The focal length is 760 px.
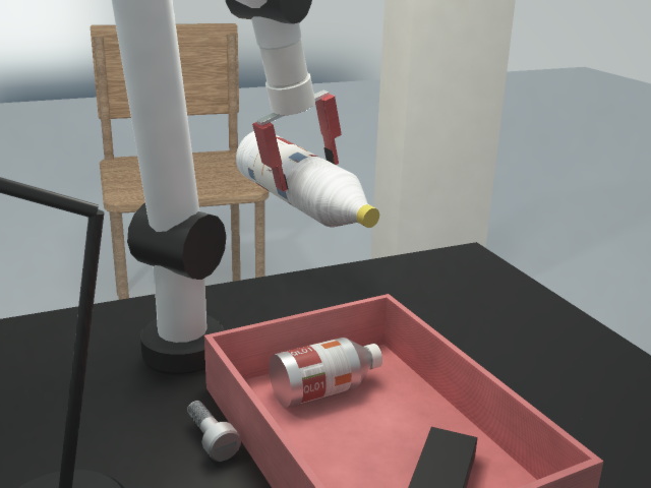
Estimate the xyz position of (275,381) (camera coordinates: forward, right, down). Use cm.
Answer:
(91.0, -6.0, 16.5)

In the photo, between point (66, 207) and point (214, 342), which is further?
point (214, 342)

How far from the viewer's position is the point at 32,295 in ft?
8.040

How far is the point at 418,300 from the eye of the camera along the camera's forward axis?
117.0cm

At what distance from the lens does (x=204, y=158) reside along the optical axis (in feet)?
7.620

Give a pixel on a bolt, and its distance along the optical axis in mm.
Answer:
(216,434), 798 mm

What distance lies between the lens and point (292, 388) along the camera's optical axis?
0.868 meters

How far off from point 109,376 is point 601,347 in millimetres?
664

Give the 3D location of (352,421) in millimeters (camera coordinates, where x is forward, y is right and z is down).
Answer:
(879, 31, 206)

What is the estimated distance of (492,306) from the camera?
115.8 centimetres

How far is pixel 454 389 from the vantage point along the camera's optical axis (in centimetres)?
90.6

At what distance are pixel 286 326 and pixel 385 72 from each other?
1373mm

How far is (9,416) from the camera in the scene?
2.872 ft

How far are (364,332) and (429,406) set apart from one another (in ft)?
0.490

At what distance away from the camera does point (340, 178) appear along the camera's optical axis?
1107 millimetres

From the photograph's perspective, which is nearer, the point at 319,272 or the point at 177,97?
the point at 177,97

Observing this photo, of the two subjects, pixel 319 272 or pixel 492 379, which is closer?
pixel 492 379

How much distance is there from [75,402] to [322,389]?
0.313 metres

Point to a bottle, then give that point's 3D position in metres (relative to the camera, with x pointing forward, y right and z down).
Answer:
[320, 370], at (0.884, -0.005, 0.148)
